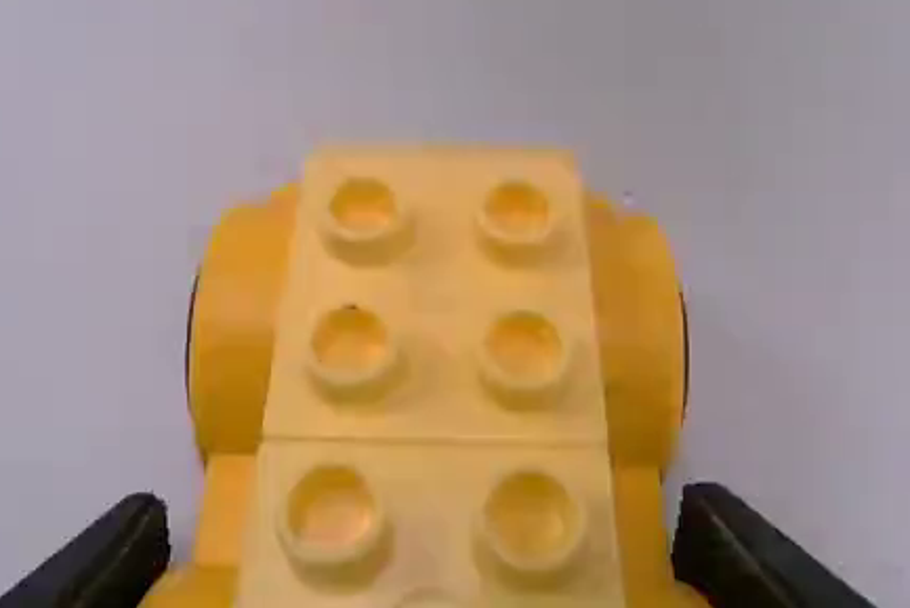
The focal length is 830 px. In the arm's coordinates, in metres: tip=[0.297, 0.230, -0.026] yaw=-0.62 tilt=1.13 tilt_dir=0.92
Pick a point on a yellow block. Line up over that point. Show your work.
Yellow block: at (429, 583)
Spot straight below the gripper: (431, 537)
Error right in the image ≈ -0.002 m
Error up in the image ≈ -0.014 m
Image right, in the arm's axes = (cos(yaw), sin(yaw)) = (cos(-0.62), sin(-0.62)) = (0.814, -0.581)
Image up, in the arm's axes = (-sin(yaw), cos(yaw)) = (0.581, 0.814)
Move = error right · image right + error up · image up = -0.002 · (0.814, -0.581) + (-0.014) · (0.581, 0.814) = (-0.010, -0.010) m
New position = tip + move = (0.297, 0.230) + (-0.010, -0.010) = (0.287, 0.220) m
Distance to move = √((-0.010)² + (-0.010)²) = 0.014 m
Already lined up (within 0.02 m)? 0.014 < 0.02, so yes
